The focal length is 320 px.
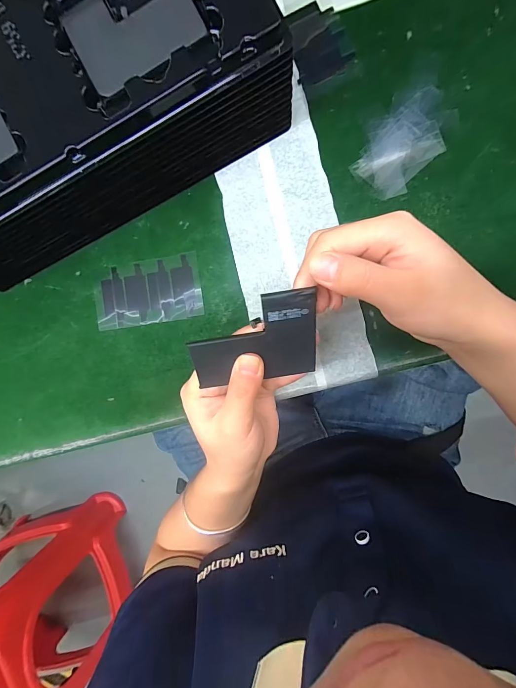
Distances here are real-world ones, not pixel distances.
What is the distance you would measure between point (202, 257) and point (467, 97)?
0.817 ft

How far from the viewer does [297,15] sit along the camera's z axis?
0.871 feet

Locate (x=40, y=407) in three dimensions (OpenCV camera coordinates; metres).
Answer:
(-0.196, 0.057, 0.292)

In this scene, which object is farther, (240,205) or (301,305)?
(240,205)

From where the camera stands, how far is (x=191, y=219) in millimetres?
278

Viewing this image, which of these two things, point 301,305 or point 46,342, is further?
point 46,342

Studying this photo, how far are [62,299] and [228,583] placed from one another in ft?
0.877

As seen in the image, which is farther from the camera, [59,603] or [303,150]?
[59,603]

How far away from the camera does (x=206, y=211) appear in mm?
276

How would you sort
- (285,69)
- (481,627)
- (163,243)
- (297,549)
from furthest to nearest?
(163,243)
(297,549)
(285,69)
(481,627)

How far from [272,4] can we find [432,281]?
0.189 metres

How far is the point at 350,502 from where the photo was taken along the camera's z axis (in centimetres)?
28.8

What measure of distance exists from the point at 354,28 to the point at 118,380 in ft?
1.162

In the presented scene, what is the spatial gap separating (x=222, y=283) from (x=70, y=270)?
0.137 m

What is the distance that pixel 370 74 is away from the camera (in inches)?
10.27

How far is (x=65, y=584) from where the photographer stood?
1053 millimetres

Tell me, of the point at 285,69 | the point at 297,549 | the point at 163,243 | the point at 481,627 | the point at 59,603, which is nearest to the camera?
the point at 481,627

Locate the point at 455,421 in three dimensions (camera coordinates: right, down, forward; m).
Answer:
(0.290, 0.114, 0.474)

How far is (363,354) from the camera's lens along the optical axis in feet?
0.877

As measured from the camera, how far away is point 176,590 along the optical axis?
0.258 metres

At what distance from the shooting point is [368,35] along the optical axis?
0.261m

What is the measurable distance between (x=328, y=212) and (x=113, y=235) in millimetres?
189

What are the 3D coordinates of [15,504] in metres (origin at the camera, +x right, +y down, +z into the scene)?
(-0.876, 0.579, 1.174)
